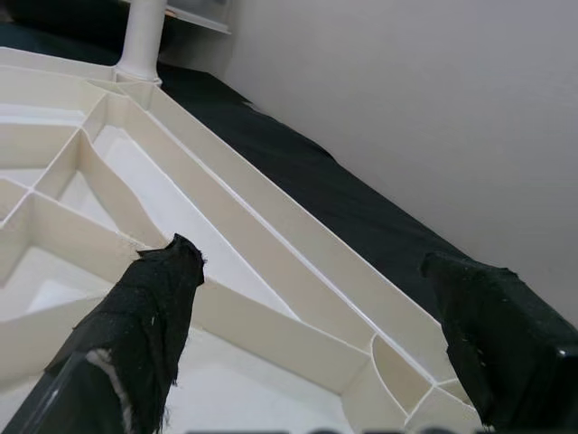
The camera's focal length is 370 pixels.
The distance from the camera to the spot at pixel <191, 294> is 3.6in.
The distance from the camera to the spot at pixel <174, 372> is 3.1in.
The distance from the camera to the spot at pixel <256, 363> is 8.4in.
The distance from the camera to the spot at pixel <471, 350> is 3.1in.
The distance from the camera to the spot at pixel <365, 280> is 10.3in.
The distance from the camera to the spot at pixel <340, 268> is 10.7in.
